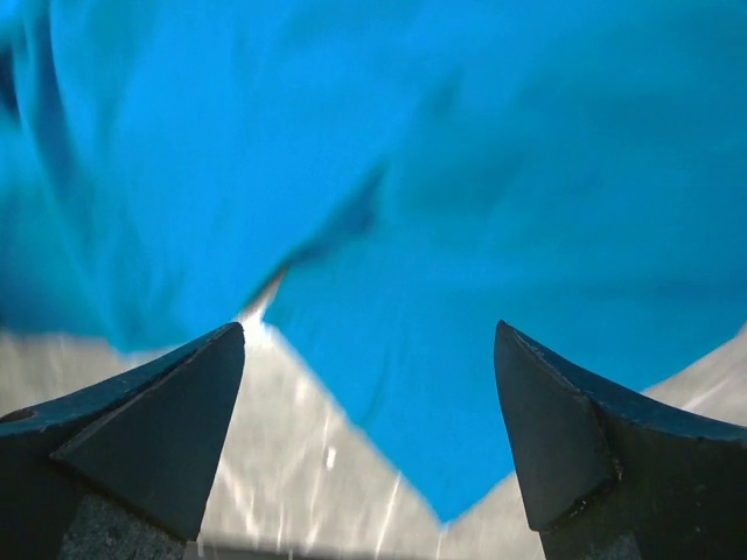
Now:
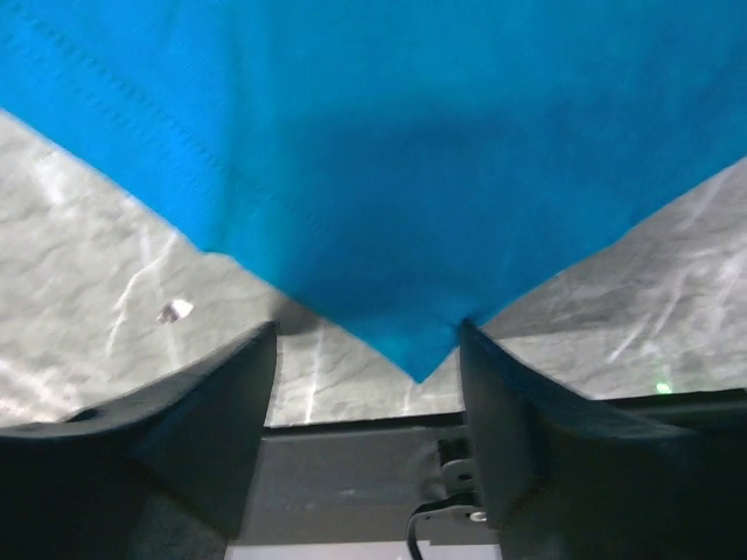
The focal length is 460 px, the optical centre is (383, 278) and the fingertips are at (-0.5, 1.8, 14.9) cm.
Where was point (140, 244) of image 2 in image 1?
[324, 422]
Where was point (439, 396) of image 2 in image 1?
[458, 547]
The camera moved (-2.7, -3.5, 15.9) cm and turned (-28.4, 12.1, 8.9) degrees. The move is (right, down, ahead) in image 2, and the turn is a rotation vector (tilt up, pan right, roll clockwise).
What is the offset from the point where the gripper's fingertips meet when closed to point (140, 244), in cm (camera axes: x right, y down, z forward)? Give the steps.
Same point in image 1: (324, 422)
Lens distortion: small
Corrected for the turn = (324, 422) rotated by (28.4, -12.1, -8.9) degrees = (229, 205)
Shift in x = 229 - 140 = 89 px
Pixels from centre = 229 - 383 = -154 px
Depth = (focal length · move right - pixels from centre · move ahead) / shift = (460 · (-2.7) - (-154) · 15.9) / 89 = (-1242 - (-2448.6)) / 89 = 1206.6 / 89 = 13.6 cm
Right of the camera = (x - centre x) · depth / focal length = (140 - 383) · 13.6 / 460 = -7.2 cm
Down from the camera = (y - centre y) · depth / focal length = (244 - 278) · 13.6 / 460 = -1.0 cm
Offset = (right, down, depth) - fingertips = (-7.2, -1.0, 13.6) - (-0.5, 1.8, 14.9) = (-6.7, -2.8, -1.3) cm
Between the fingers? no
